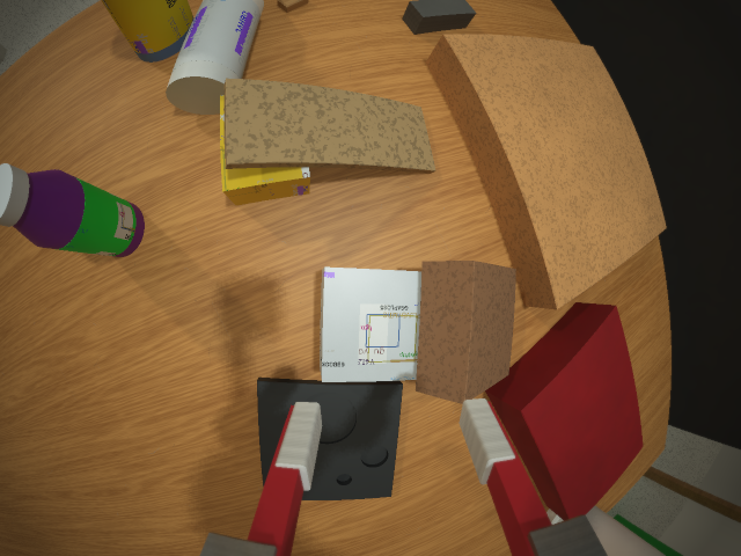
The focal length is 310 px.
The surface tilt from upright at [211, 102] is 0 deg.
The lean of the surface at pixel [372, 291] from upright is 90 deg.
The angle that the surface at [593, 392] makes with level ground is 0 deg.
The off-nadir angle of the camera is 11 deg.
